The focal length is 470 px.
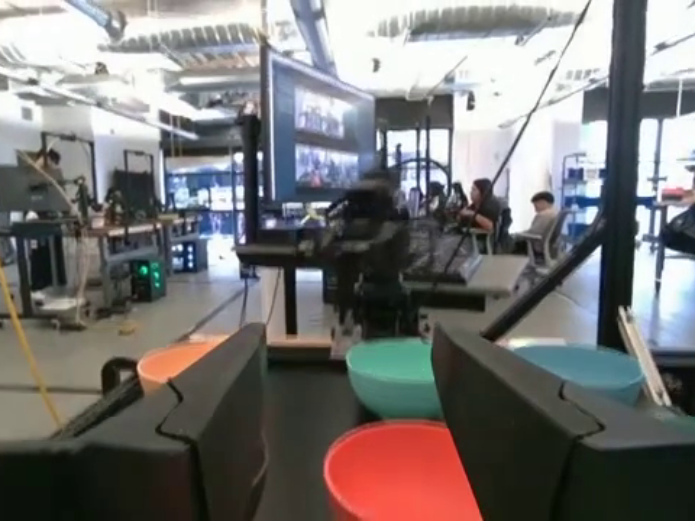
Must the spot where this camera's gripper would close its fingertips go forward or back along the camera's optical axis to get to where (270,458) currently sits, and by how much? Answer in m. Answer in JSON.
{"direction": "forward", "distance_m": 0.391}

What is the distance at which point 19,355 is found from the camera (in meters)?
3.338

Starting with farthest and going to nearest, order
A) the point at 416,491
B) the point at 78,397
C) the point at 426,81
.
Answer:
the point at 426,81, the point at 78,397, the point at 416,491

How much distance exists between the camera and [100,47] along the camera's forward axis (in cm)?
441.3

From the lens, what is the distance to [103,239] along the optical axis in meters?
4.539

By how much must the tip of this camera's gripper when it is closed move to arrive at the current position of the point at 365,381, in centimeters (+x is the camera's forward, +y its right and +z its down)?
(44.3, 1.9, 12.2)

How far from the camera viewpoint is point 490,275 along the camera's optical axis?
1.270 meters

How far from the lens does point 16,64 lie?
4.830 metres

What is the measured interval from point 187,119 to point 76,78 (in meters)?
1.324

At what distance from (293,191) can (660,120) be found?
5.276 metres

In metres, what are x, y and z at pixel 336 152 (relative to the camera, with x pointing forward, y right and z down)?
(1.566, -0.039, -0.359)

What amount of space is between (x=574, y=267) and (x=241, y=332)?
74.9 cm

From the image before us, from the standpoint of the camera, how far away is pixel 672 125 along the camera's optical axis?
5180 mm

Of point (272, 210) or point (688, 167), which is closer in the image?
point (272, 210)

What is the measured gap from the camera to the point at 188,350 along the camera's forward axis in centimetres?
64.3

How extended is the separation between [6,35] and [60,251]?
215.2 cm

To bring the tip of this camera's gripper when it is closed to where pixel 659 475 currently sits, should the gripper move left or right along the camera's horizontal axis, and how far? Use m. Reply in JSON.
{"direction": "right", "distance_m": 0.030}

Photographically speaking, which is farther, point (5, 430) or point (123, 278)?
point (123, 278)

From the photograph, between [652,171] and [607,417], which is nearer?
[607,417]

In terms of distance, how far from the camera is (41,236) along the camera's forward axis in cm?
400.3

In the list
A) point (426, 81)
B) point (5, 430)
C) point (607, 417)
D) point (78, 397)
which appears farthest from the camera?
point (426, 81)

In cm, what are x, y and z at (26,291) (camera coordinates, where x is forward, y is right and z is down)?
(415.1, -302.3, 29.3)

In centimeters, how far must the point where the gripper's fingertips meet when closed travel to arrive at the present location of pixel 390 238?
47.1

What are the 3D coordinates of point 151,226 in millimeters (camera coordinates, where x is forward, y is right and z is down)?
(5141, -2226, -386)

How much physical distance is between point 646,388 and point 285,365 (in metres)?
0.528

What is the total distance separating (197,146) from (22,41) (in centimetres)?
209.7

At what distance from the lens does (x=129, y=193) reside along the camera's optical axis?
16.198ft
